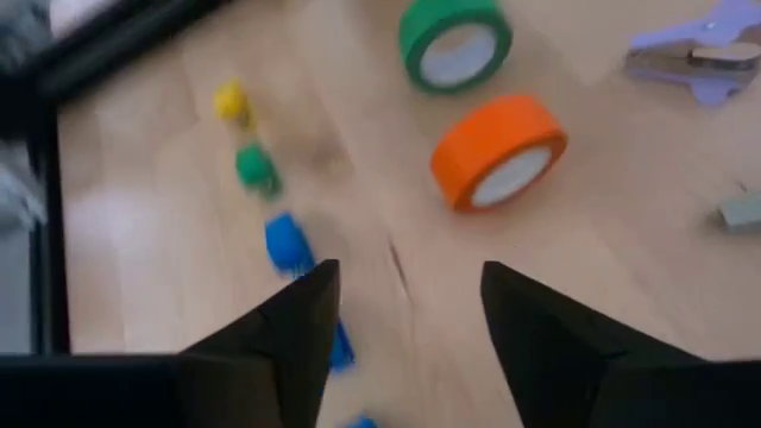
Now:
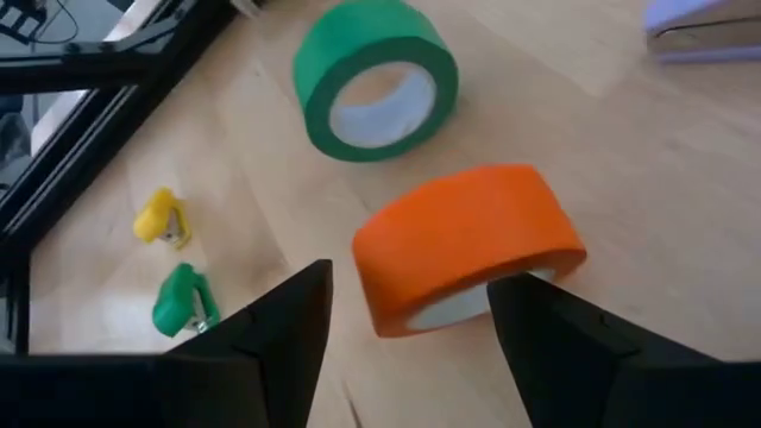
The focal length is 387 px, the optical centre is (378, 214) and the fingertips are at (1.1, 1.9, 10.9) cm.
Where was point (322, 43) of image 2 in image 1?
[430, 6]
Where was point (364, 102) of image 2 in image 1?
[442, 50]
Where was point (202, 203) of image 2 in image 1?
[269, 98]
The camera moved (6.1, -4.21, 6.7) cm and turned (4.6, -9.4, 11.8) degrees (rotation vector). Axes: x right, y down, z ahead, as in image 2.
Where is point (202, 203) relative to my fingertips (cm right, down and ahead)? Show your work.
Same point in image 1: (269, 98)
Lens distortion: small
With the camera's turn undone = (269, 98) rotated by (-4.6, 9.4, -11.8) degrees = (319, 151)
Disparity in x = 319 - 202 = 117 px
Pixels from centre = 319 - 378 = -59 px
Depth = (focal length * move right - pixels from centre * move ahead) / disparity = (387 * 6.1 - (-59) * 6.7) / 117 = (2360.7 - (-395.3)) / 117 = 2756 / 117 = 23.6 cm
Right of the camera = (x - centre x) * depth / focal length = (202 - 378) * 23.6 / 387 = -10.7 cm
Down from the camera = (y - centre y) * depth / focal length = (203 - 214) * 23.6 / 387 = -0.7 cm
From the fingertips = (right, down, depth) - fingertips = (-10.7, -0.7, 23.6) - (1.1, 1.9, 10.9) = (-11.8, -2.6, 12.7) cm
Between the fingers? no
